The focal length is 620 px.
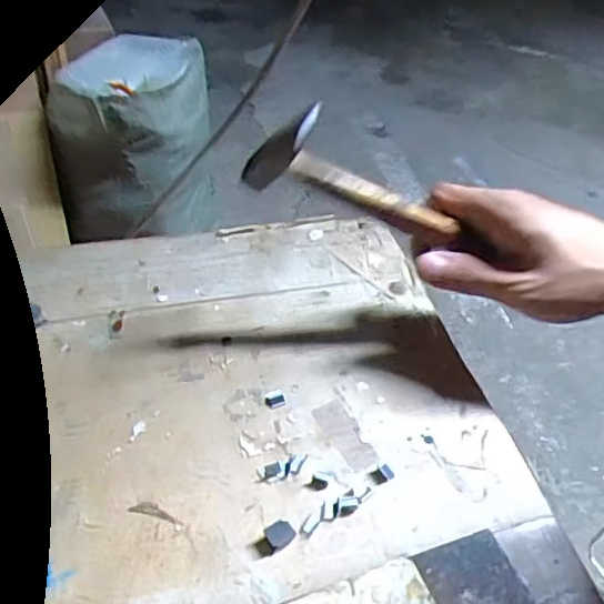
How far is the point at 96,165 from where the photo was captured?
1.18 meters

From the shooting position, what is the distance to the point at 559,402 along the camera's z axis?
1.38 meters

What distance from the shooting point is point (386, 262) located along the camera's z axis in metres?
0.48

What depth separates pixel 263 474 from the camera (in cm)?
34.0

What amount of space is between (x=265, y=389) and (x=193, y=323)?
7.6cm

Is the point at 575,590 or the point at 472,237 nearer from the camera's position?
the point at 575,590

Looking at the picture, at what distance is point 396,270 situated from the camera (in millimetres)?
474

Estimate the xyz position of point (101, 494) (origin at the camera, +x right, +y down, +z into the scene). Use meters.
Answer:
(-0.105, 0.101, 0.326)

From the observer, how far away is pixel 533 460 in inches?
50.11

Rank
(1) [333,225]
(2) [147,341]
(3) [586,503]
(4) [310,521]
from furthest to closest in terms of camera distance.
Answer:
1. (3) [586,503]
2. (1) [333,225]
3. (2) [147,341]
4. (4) [310,521]

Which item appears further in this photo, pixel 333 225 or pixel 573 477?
pixel 573 477

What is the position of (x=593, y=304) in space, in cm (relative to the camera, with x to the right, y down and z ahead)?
(15.7, 0.1, 33.5)

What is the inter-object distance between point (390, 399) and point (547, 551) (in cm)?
12.0

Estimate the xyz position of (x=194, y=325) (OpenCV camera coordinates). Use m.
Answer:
(-0.073, 0.016, 0.423)

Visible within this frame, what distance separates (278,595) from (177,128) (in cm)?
98.1

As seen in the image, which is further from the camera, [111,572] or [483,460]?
[483,460]

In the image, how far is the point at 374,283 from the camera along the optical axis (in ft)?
1.52

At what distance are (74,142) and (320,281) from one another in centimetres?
84.0

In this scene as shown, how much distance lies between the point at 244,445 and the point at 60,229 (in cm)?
102.2

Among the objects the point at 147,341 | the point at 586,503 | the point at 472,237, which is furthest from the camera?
the point at 586,503

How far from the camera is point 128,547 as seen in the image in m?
0.30

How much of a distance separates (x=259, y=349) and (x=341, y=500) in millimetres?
119

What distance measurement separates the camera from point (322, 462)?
0.35 m
